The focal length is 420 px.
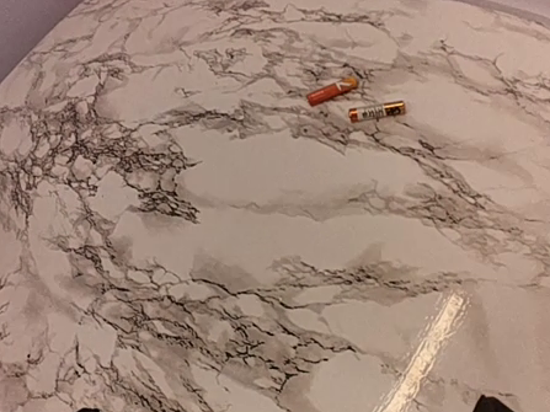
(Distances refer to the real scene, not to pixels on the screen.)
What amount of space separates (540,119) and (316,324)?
0.736ft

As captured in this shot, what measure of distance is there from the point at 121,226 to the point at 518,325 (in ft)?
0.99

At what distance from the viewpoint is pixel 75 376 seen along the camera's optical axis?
0.28 meters

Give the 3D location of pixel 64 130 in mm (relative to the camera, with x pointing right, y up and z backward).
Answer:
(-243, 88, -445)

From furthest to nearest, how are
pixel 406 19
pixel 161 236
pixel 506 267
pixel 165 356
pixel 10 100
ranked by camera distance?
pixel 10 100
pixel 406 19
pixel 161 236
pixel 165 356
pixel 506 267

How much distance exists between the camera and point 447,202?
0.868 ft

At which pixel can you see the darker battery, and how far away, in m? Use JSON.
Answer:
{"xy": [375, 112], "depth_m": 0.313}

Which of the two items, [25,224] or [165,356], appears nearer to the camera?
[165,356]

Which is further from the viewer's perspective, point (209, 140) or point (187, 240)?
point (209, 140)

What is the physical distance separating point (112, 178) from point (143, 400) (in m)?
0.20

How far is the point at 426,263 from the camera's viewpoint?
0.814 feet

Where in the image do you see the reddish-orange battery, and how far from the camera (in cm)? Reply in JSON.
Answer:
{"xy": [330, 90], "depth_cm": 33.6}

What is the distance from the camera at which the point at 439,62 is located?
331 millimetres

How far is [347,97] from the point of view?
0.34 m

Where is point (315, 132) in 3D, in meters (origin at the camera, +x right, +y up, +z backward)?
(0.032, 0.058, -0.328)

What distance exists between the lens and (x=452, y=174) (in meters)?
0.27

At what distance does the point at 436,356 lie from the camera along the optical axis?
0.22 meters

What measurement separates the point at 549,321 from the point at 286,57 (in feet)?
1.03

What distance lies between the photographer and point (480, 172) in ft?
0.88
